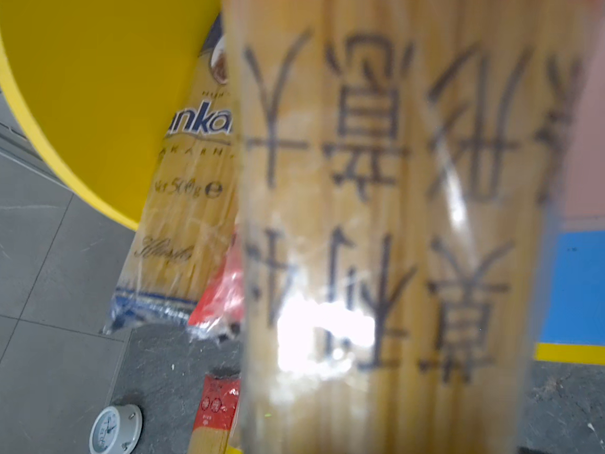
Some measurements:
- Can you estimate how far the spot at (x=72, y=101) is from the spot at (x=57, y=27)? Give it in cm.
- around 3 cm
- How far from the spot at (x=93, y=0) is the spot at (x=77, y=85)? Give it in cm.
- around 5 cm
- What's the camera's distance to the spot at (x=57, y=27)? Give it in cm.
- around 20 cm
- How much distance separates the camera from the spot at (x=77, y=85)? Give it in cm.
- around 21 cm
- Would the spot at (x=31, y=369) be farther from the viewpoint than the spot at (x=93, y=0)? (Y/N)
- Y
